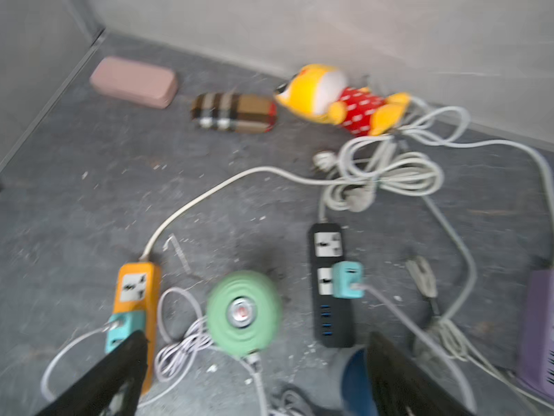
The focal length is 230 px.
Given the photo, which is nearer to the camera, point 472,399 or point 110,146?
point 472,399

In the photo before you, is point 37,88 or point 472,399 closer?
point 472,399

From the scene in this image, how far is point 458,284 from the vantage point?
382 mm

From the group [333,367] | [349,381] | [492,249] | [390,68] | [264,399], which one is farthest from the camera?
[390,68]

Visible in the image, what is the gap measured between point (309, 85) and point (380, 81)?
18.5cm

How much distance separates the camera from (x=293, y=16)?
1.395 feet

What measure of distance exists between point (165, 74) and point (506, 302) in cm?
68.6

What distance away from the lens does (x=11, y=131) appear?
1.442 feet

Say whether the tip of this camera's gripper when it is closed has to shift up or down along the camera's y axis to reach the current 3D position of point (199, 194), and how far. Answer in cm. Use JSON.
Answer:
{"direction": "up", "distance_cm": 7.2}

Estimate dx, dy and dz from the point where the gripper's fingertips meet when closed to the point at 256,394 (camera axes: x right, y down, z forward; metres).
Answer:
(-0.022, 0.182, 0.215)

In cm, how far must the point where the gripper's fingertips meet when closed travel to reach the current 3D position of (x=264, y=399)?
28.1

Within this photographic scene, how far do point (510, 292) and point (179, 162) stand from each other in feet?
1.88

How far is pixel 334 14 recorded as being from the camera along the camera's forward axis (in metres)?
0.41

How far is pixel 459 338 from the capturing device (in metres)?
0.34

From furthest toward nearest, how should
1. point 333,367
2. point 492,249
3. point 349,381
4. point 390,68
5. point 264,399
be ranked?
point 390,68, point 492,249, point 333,367, point 264,399, point 349,381

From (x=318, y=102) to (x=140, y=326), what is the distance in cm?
40.0

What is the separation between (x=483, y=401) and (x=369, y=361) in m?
0.38

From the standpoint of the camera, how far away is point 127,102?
453 millimetres

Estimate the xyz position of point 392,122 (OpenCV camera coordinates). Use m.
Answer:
(0.174, -0.122, 0.369)

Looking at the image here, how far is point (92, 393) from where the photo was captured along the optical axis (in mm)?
61

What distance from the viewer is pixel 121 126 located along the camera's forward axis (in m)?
0.43

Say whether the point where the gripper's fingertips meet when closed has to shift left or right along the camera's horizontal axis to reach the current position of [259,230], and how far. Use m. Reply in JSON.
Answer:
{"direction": "left", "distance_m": 0.025}

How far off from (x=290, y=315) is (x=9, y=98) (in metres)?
0.66

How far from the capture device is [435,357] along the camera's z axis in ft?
1.05

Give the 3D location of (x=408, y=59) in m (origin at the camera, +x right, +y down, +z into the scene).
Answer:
(0.232, -0.247, 0.435)

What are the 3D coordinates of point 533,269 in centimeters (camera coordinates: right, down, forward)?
(40.2, 9.1, 39.9)
